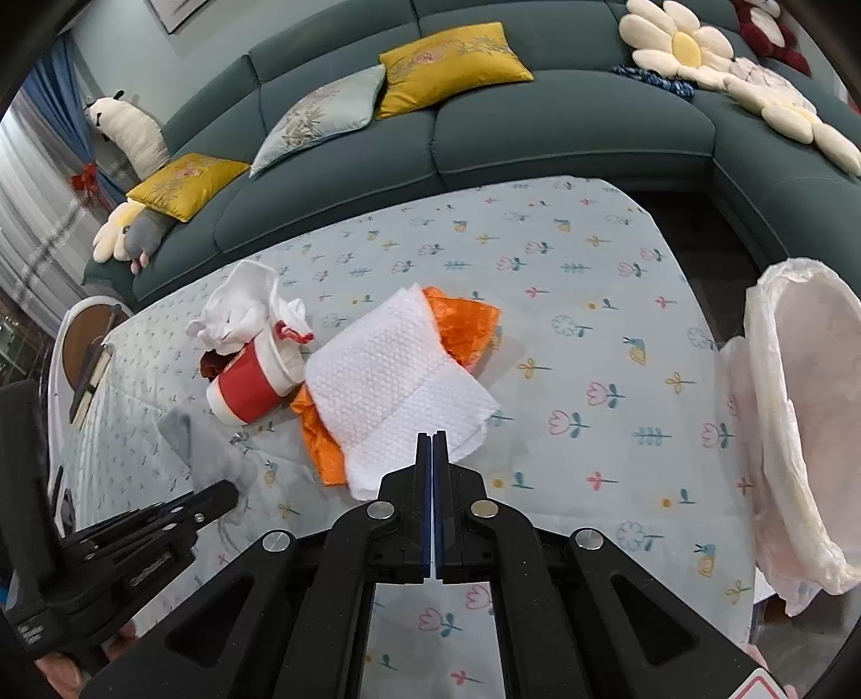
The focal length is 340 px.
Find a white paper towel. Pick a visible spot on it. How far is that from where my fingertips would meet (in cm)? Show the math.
Where the fingertips would meet: pixel (435, 454), depth ≈ 12.9 cm
White paper towel: pixel (398, 387), depth ≈ 20.5 cm
Forward = object depth - fingertip depth = 20.5 - 12.9 = 7.6 cm
Right of the fingertips ≈ -2.2 cm
Down from the fingertips ≈ -2.0 cm
Straight-line distance = √(forward² + right² + down²) = √(7.6² + (-2.2)² + (-2.0)²) = 8.2 cm
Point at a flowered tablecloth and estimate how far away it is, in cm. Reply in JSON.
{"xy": [565, 334], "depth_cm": 20.7}
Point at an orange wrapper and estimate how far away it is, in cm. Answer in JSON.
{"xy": [462, 328], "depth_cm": 21.0}
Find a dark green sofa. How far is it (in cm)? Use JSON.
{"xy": [538, 128], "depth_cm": 54.1}
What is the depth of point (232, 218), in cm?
78.7
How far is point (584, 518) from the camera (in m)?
0.148
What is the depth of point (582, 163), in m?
0.572
